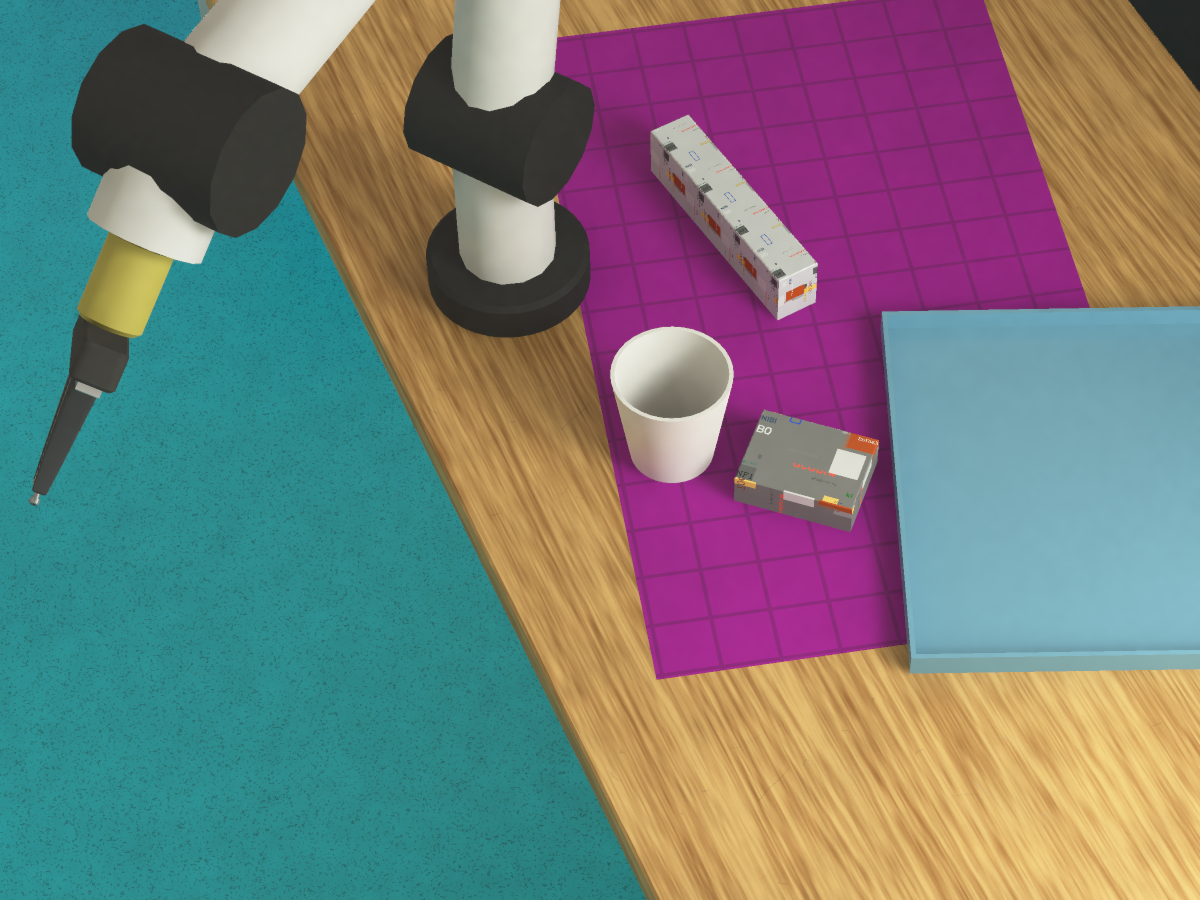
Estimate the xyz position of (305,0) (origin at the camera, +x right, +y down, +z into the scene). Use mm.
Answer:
(-175, -267, 1762)

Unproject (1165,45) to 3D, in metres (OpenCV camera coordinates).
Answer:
(0.512, -0.366, 2.684)

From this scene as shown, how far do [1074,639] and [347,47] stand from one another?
799mm

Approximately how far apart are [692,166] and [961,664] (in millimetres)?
472

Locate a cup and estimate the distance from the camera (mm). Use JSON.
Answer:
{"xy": [671, 390], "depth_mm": 2153}

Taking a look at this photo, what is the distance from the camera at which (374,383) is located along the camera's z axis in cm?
329.0

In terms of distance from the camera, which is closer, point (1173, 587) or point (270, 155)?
point (270, 155)

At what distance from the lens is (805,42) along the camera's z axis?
7.923ft

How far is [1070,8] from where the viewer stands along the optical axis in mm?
2434

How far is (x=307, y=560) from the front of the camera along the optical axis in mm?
3141

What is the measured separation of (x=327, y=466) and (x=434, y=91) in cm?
117.1

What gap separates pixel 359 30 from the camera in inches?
95.84

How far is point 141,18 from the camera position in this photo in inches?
143.97

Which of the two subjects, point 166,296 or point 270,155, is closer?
point 270,155

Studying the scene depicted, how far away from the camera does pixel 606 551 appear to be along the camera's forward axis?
2.103m

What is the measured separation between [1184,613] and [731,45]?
64.3 cm

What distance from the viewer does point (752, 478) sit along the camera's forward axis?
210.5 cm

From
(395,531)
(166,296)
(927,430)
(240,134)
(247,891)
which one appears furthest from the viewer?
(166,296)
